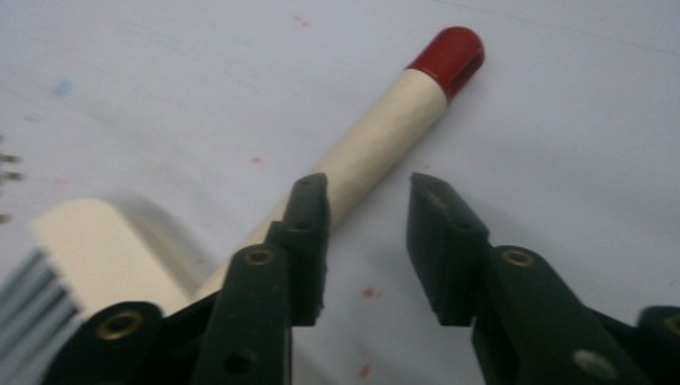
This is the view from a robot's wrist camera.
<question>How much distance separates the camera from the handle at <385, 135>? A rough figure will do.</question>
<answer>Around 13 cm.</answer>
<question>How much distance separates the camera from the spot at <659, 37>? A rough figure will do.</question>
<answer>Around 15 cm.</answer>
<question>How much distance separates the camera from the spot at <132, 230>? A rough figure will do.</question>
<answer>Around 15 cm.</answer>
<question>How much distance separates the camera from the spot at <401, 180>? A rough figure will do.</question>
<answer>Around 14 cm.</answer>
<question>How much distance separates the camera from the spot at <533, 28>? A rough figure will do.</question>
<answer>Around 16 cm.</answer>
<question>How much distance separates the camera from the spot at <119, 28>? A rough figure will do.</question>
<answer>Around 20 cm.</answer>
